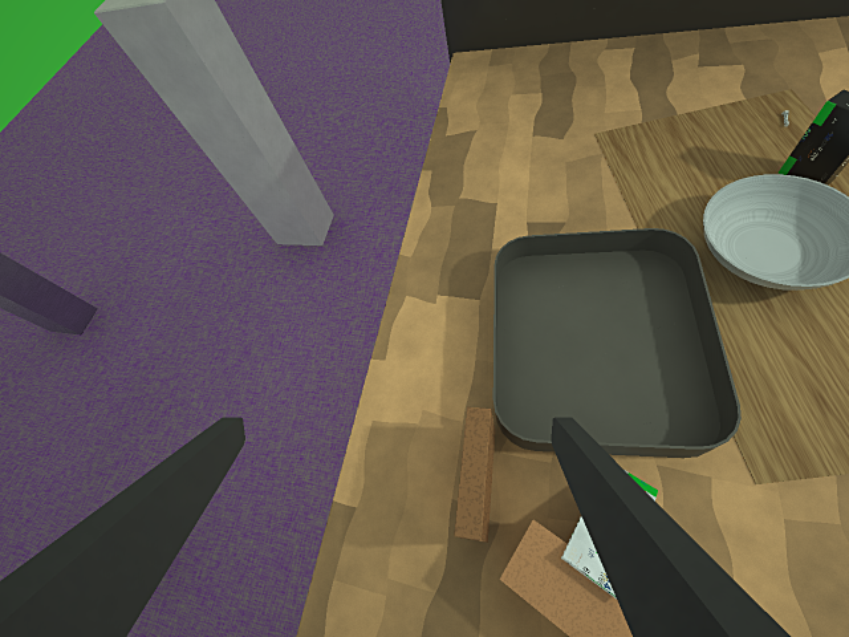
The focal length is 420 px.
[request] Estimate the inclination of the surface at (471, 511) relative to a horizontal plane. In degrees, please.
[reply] 0 degrees.
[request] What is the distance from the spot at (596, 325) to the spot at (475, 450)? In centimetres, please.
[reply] 25.5 cm.
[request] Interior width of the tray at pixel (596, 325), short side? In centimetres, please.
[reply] 25.1 cm.
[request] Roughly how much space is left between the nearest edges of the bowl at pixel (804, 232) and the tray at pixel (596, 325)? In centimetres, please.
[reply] 1.8 cm.
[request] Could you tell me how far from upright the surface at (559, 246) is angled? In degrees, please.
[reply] 0 degrees.
